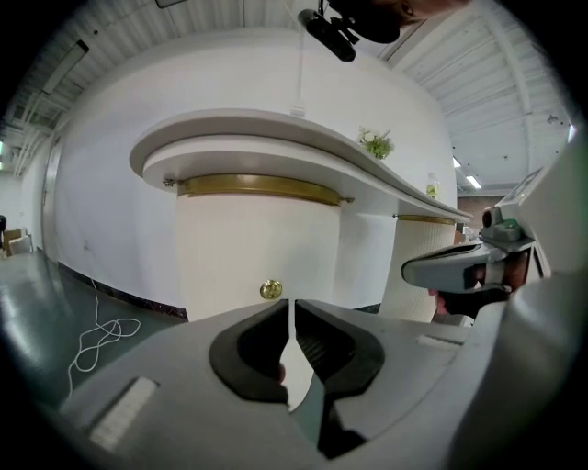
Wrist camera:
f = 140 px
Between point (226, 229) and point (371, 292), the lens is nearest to point (226, 229).
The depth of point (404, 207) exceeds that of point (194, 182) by 142 millimetres.
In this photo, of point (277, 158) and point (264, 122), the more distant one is point (277, 158).
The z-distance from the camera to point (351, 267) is 819 millimetres.
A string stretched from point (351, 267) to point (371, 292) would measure 299 millimetres.
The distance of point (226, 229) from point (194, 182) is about 86 millimetres.
